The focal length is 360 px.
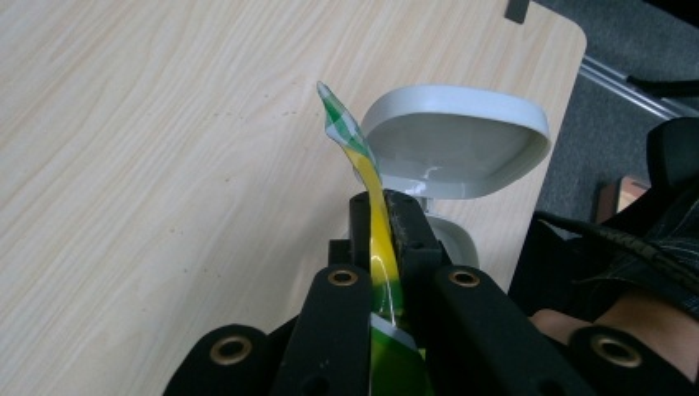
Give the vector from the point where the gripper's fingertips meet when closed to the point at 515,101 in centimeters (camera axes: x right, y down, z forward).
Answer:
(4.9, -4.2, 1.2)

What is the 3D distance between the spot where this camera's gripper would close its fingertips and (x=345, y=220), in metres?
0.177

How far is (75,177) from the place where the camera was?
271 mm

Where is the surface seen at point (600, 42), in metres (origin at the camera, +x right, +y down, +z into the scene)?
(0.865, -0.538, 1.222)

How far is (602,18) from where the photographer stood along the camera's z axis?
49.32 inches

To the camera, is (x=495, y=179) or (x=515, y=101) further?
(x=495, y=179)

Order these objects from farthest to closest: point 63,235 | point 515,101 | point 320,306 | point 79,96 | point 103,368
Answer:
point 79,96
point 63,235
point 103,368
point 515,101
point 320,306

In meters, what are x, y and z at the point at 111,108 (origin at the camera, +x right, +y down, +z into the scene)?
(-0.195, -0.074, 0.290)

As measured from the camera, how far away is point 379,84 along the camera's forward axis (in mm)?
330

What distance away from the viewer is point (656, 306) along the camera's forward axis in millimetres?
199

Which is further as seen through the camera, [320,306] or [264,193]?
[264,193]

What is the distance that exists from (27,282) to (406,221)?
0.947ft

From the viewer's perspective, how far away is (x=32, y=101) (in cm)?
28.3

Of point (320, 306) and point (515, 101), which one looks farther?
point (515, 101)

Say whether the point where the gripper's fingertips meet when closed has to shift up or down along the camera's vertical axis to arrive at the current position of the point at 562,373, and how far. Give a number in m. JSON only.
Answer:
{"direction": "down", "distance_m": 0.017}

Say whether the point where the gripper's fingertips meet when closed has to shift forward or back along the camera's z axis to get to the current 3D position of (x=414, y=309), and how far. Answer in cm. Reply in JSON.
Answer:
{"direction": "back", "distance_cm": 3.2}

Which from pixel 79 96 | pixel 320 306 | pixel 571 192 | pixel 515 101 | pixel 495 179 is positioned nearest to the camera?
pixel 320 306

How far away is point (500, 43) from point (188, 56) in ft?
0.985

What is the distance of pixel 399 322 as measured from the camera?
0.264ft

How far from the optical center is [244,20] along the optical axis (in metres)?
0.330

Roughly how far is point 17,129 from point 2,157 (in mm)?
24

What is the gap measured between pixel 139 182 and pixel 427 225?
0.260m

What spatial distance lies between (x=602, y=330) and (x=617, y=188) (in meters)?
1.211

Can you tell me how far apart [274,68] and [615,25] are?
1.456m

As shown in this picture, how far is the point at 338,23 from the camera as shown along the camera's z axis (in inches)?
13.50

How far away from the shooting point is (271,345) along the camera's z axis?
6.0 centimetres

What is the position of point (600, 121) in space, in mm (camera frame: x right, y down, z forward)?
(801, -246, 1133)
